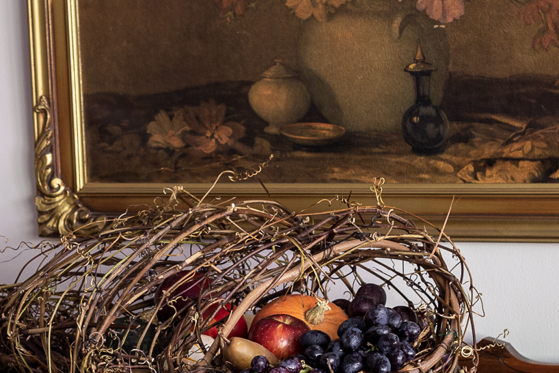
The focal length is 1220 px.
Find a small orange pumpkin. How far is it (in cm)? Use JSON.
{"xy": [303, 313], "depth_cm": 140.3}
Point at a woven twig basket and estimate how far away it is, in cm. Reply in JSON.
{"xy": [169, 362], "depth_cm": 130.2}
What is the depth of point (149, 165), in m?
1.770
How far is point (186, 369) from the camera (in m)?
1.312
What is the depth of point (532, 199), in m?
1.626
